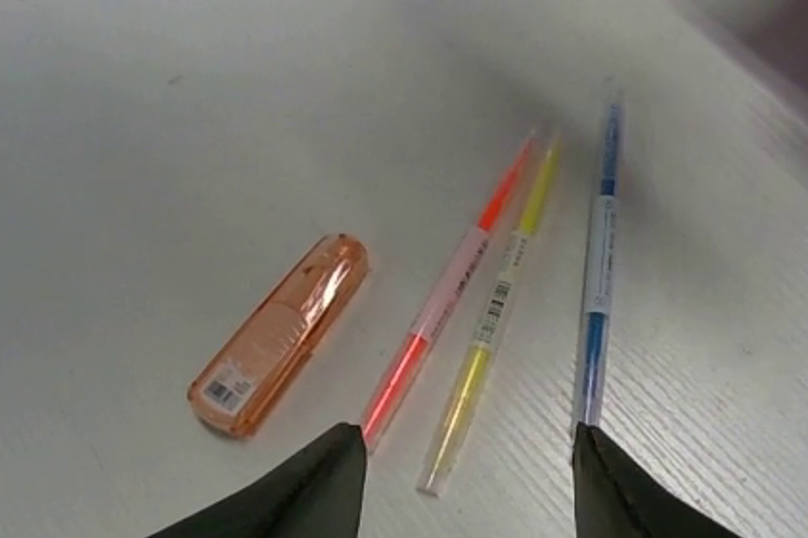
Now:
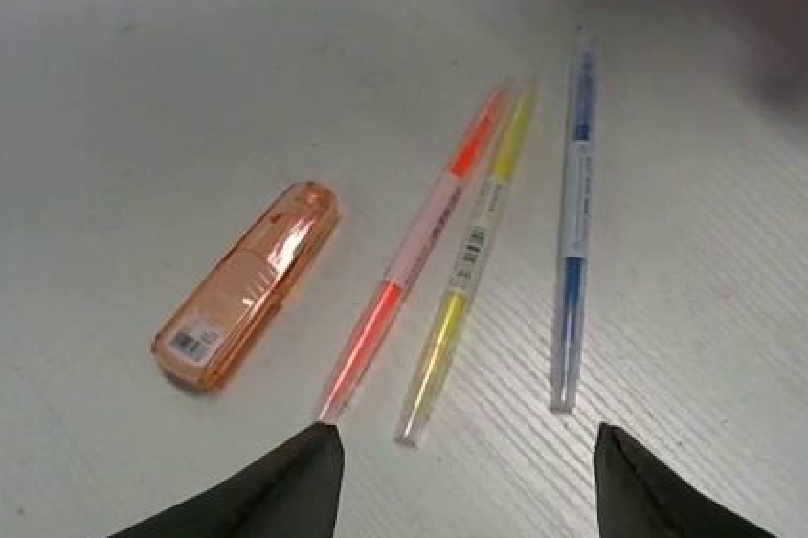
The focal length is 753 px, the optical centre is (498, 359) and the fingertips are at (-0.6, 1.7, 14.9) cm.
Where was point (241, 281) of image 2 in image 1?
[273, 332]
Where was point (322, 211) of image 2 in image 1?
[353, 264]
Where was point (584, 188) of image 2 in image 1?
[608, 243]
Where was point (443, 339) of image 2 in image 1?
[466, 393]
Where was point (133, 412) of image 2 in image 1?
[168, 457]
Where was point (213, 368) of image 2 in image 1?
[245, 417]
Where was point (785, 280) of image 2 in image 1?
out of view
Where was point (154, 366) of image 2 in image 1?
[189, 413]
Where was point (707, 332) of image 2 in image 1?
[728, 389]
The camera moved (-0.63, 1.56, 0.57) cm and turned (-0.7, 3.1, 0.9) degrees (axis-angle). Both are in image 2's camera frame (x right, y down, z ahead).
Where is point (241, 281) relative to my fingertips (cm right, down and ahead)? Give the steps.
Same point in image 1: (273, 332)
Lens distortion: small
Corrected for the turn = (273, 332) rotated by (0.7, -3.1, -0.9) degrees = (227, 326)
Parallax in y = 326 − 281 = 45 px
Pixels from centre = 326 − 359 = -33 px
Depth = (focal length × move down − pixels from centre × move ahead) / parallax = (753 × 1.56 − (-33) × 0.57) / 45 = (1174.68 − (-18.81)) / 45 = 1193.49 / 45 = 26.5 cm
Right of the camera = (x − centre x) × depth / focal length = (241 − 498) × 26.5 / 753 = -9.0 cm
Down from the camera = (y − centre y) × depth / focal length = (281 − 359) × 26.5 / 753 = -2.7 cm
From the fingertips = (right, down, depth) − fingertips = (-9.0, -2.7, 26.5) − (-0.6, 1.7, 14.9) = (-8.4, -4.4, 11.6) cm
Is that point where the fingertips would close? no
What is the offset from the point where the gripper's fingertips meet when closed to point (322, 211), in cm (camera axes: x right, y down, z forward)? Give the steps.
Same point in image 1: (353, 264)
Lens distortion: small
Corrected for the turn = (353, 264) rotated by (0.7, -3.1, -0.9) degrees = (308, 256)
Parallax in y = 256 − 211 = 45 px
Pixels from centre = 256 − 359 = -103 px
Depth = (focal length × move down − pixels from centre × move ahead) / parallax = (753 × 1.56 − (-103) × 0.57) / 45 = (1174.68 − (-58.71)) / 45 = 1233.39 / 45 = 27.4 cm
Right of the camera = (x − centre x) × depth / focal length = (322 − 498) × 27.4 / 753 = -6.4 cm
Down from the camera = (y − centre y) × depth / focal length = (211 − 359) × 27.4 / 753 = -5.4 cm
From the fingertips = (right, down, depth) − fingertips = (-6.4, -5.4, 27.4) − (-0.6, 1.7, 14.9) = (-5.8, -7.1, 12.5) cm
Is that point where the fingertips would close? no
